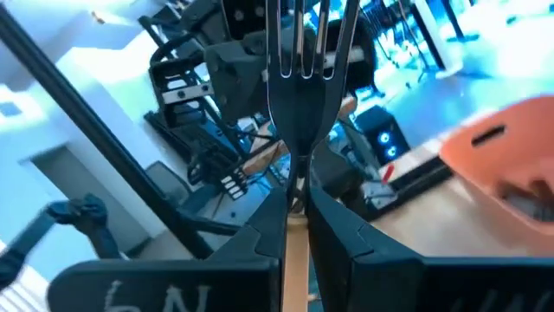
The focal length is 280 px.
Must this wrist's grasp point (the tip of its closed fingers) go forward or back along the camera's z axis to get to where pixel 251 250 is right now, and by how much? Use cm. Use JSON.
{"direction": "back", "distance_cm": 4.8}

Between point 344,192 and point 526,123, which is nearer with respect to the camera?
point 526,123

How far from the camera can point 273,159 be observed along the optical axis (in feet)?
5.600

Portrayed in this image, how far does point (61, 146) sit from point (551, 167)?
509.5 centimetres

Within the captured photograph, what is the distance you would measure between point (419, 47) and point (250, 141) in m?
2.834

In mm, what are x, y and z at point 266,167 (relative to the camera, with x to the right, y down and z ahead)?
(-55, 86, 1732)

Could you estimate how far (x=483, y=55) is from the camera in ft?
10.111

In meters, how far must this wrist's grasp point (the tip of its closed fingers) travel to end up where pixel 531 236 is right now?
0.345

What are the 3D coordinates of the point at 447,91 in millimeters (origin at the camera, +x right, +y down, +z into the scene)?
(1782, -640, 2873)

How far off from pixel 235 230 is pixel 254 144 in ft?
4.484

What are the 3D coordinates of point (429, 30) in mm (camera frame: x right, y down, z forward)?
(1773, -1406, 3191)

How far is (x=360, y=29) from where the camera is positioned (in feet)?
0.751

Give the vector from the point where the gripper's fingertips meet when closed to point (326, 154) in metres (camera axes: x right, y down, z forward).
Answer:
(0.097, -0.016, 0.476)

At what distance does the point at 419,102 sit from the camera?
3.074m

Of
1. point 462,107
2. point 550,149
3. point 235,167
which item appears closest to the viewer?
point 550,149

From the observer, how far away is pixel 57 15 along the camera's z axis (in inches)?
132.62

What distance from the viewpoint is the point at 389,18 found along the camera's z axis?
3.621m

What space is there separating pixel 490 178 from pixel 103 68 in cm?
447.3

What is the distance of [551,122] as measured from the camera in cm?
43.8

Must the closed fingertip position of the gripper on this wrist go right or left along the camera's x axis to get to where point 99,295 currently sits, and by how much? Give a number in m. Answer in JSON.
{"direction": "left", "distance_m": 0.032}

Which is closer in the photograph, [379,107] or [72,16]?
[379,107]

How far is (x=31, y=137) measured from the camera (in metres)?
3.792

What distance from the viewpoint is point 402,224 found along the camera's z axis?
21.77 inches

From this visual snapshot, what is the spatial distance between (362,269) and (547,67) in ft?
10.111

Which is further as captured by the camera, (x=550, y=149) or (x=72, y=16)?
(x=72, y=16)

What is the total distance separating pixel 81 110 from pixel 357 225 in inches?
25.48

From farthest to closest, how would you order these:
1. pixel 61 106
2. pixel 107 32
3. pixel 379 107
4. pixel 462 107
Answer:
pixel 107 32 > pixel 462 107 > pixel 379 107 > pixel 61 106
